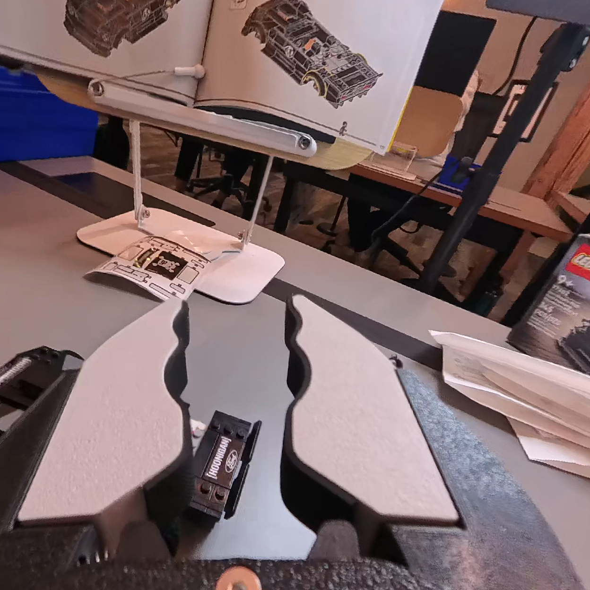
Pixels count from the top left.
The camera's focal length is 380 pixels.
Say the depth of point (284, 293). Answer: Approx. 17.6 inches.
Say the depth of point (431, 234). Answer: Approx. 150.5 inches.
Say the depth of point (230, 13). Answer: Approx. 12.7 inches.
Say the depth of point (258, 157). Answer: Approx. 81.1 inches.
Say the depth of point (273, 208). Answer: Approx. 125.9 inches.
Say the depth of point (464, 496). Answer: Approx. 2.7 inches.
